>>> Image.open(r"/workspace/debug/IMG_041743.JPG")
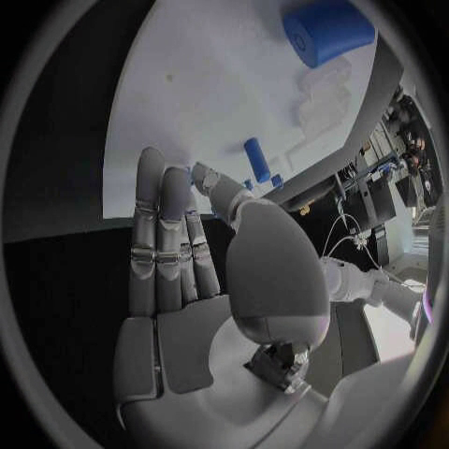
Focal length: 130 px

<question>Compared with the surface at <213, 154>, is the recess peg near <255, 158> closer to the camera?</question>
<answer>Yes.</answer>
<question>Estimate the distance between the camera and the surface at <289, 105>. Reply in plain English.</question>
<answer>That's 3.8 inches.</answer>
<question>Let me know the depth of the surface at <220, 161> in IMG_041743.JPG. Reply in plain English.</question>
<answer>6.0 inches, roughly.</answer>
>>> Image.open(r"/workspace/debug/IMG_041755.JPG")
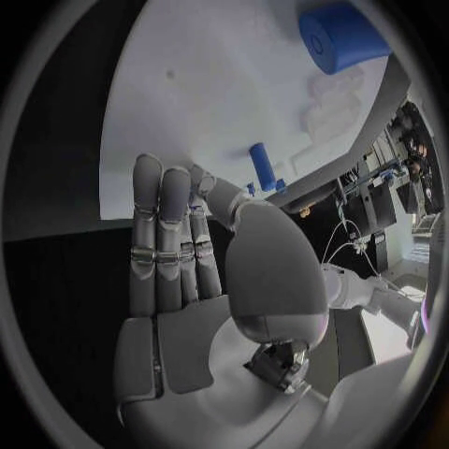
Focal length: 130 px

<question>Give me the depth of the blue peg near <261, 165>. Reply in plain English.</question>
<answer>About 4.3 inches from the camera.</answer>
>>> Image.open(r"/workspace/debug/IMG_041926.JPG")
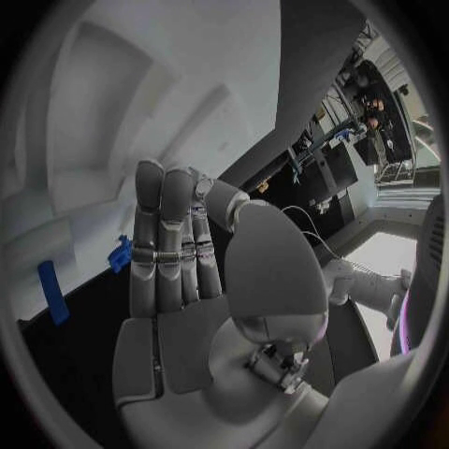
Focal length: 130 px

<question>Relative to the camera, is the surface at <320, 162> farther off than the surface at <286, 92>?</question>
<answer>Yes.</answer>
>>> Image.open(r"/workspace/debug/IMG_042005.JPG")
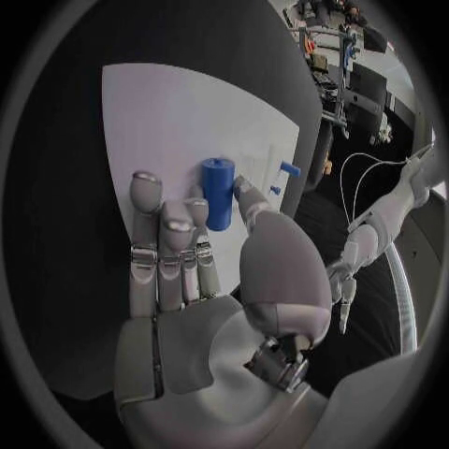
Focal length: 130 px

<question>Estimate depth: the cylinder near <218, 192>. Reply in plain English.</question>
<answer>The cylinder near <218, 192> sits about 4.8 inches away.</answer>
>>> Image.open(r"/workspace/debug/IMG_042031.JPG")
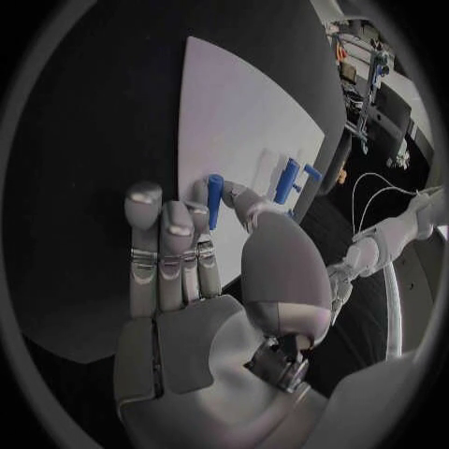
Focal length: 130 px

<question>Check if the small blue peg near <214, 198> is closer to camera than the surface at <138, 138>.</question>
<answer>No.</answer>
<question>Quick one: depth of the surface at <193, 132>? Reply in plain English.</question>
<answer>Roughly 3.6 inches from the viewpoint.</answer>
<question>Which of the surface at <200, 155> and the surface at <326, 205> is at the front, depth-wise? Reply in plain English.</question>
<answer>That's the surface at <200, 155>.</answer>
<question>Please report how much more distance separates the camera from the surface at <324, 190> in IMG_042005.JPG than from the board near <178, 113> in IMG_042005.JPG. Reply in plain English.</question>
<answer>Around 87.5 inches, I think.</answer>
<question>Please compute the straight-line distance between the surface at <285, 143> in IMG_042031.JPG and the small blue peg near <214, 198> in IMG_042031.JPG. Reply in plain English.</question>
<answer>Approximately 5.4 inches.</answer>
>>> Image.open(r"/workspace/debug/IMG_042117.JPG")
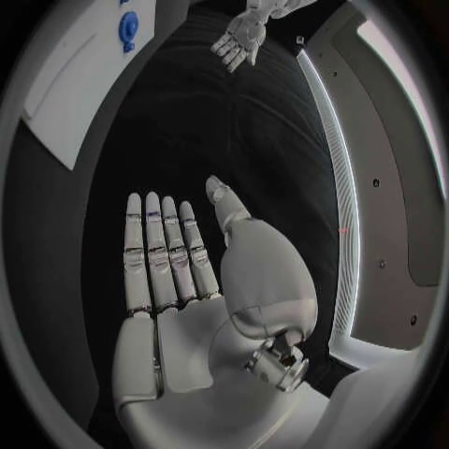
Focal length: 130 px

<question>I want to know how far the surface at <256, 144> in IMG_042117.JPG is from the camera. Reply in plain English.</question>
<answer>I'd say 30.6 inches.</answer>
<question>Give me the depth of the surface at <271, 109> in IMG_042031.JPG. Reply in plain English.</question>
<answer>About 4.7 inches from the camera.</answer>
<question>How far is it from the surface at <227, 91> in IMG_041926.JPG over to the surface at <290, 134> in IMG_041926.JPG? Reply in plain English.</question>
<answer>Estimated: 13.0 inches.</answer>
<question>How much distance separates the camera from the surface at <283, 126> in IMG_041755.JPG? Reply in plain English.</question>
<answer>Looks like 4.3 inches.</answer>
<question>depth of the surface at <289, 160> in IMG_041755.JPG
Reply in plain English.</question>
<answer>It's 7.2 inches away.</answer>
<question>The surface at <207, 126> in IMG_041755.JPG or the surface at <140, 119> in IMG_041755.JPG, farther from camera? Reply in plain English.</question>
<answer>My answer is the surface at <207, 126> in IMG_041755.JPG.</answer>
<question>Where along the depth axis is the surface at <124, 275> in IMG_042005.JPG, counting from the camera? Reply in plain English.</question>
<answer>The depth is 4.4 inches.</answer>
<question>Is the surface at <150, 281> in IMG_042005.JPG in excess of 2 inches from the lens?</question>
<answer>Yes.</answer>
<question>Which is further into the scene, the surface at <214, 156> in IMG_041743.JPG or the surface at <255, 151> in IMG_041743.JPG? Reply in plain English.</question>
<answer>It's the surface at <214, 156> in IMG_041743.JPG.</answer>
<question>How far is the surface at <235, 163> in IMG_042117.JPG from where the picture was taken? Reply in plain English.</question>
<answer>The depth is 28.2 inches.</answer>
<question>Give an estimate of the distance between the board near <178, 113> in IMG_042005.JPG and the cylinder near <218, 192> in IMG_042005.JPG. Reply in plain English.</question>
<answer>roughly 2.7 inches</answer>
